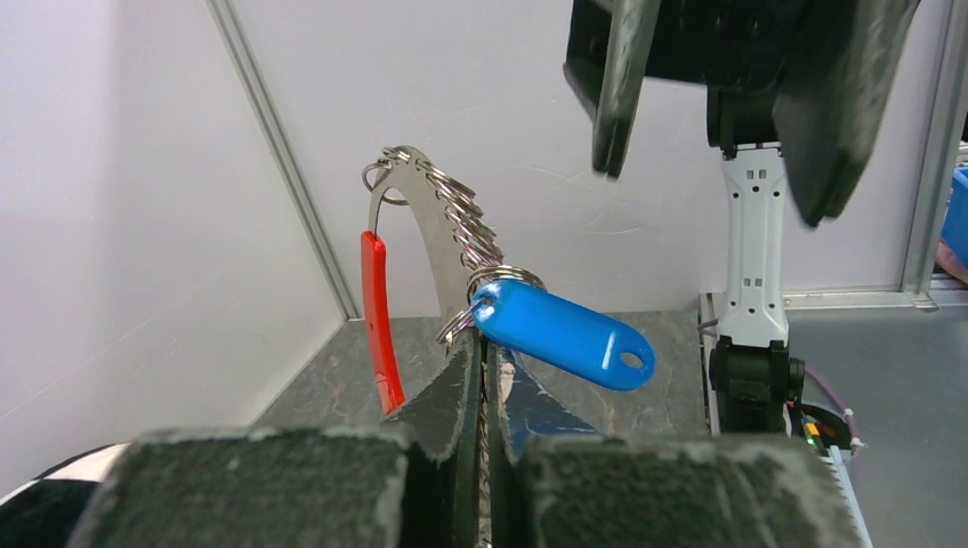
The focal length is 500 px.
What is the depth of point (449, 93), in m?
0.801
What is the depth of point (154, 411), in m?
0.706
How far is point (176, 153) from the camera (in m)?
0.754
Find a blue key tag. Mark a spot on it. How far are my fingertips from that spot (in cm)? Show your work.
Where the fingertips would meet: at (485, 337), depth ≈ 14.9 cm
Blue key tag: at (525, 319), depth ≈ 12.1 cm
Forward = object depth - fingertip depth = 12.1 - 14.9 = -2.8 cm
Right of the fingertips ≈ 1.0 cm
Down from the fingertips ≈ -0.8 cm
Distance = sqrt(forward^2 + right^2 + down^2) = sqrt((-2.8)^2 + 1.0^2 + (-0.8)^2) = 3.1 cm
